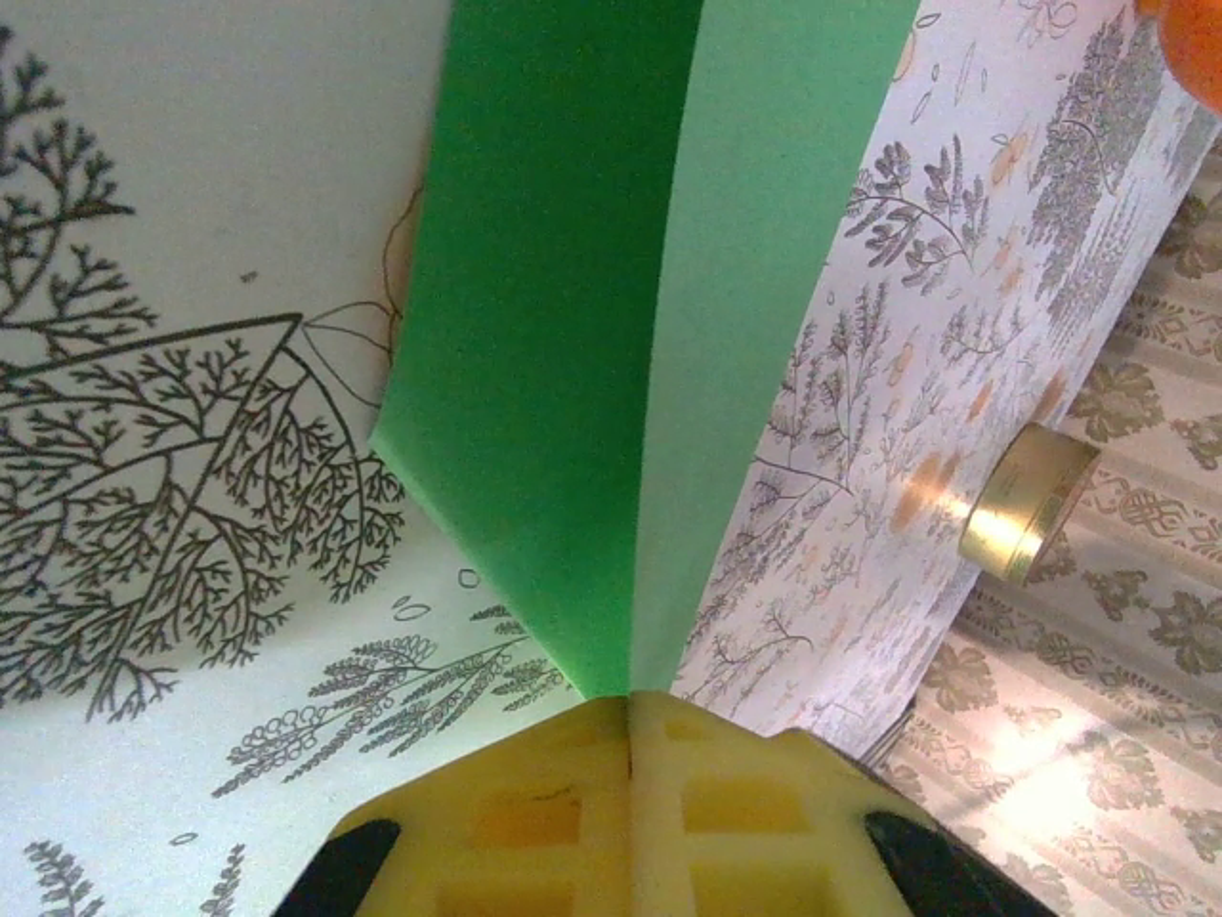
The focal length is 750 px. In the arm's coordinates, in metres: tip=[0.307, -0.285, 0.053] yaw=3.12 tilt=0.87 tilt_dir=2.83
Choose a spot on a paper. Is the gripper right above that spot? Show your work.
Paper: pixel (575, 325)
Going straight down, the gripper lands at: (450, 591)
Offset right in the image ≈ 0.010 m
Offset up in the image ≈ 0.048 m
Image right, in the arm's axes = (cos(yaw), sin(yaw)) = (cos(3.12), sin(3.12)) = (-1.000, 0.022)
Image up, in the arm's axes = (-sin(yaw), cos(yaw)) = (-0.022, -1.000)
Move = offset right × image right + offset up × image up = 0.010 × (-1.000, 0.022) + 0.048 × (-0.022, -1.000) = (-0.011, -0.048) m
Target = tip + move = (0.307, -0.285) + (-0.011, -0.048) = (0.296, -0.333) m
Distance to move = √((-0.011)² + (-0.048)²) = 0.049 m
Lined up (within 0.02 m)? 0.049 ≥ 0.02, so no
